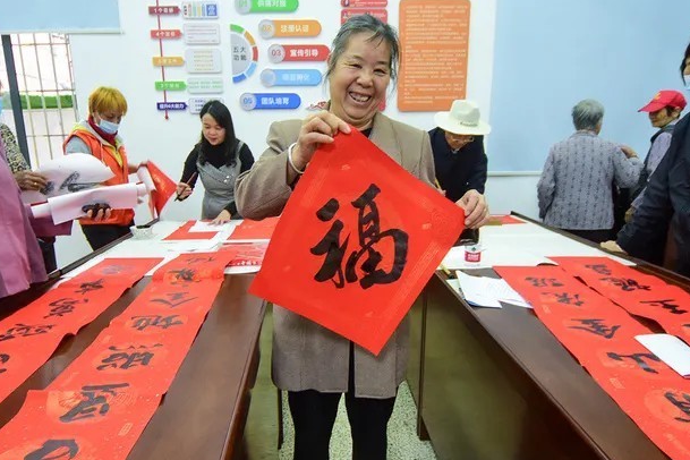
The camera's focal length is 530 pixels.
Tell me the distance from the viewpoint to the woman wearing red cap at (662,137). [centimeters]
268.7
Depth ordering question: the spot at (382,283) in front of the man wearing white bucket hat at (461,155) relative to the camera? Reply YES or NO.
YES
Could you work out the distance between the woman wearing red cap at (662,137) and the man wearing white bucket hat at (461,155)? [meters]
0.991
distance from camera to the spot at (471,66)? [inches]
140.7
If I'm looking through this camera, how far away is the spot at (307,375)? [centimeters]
131.7
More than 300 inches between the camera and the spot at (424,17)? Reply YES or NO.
NO
